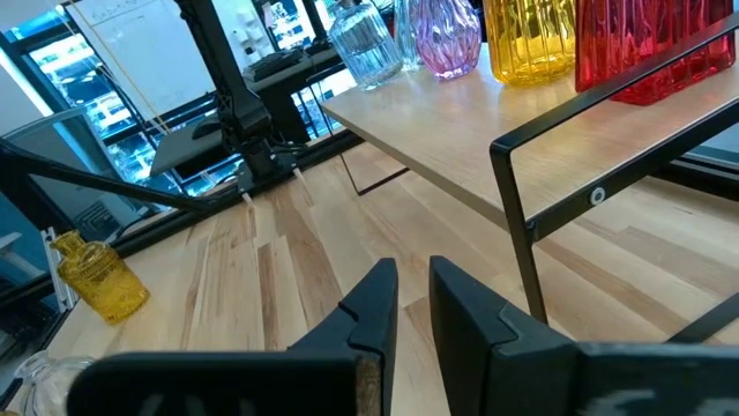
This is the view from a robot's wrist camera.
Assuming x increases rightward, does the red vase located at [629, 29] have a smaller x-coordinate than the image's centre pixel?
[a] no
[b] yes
a
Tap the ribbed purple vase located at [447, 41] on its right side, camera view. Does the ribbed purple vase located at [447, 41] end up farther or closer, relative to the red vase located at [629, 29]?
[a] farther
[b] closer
a
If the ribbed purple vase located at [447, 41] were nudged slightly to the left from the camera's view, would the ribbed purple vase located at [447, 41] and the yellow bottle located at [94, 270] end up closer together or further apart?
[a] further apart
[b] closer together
b
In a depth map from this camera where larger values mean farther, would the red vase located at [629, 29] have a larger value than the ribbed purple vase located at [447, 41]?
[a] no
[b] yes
a
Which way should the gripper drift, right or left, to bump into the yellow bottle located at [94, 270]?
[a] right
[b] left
b
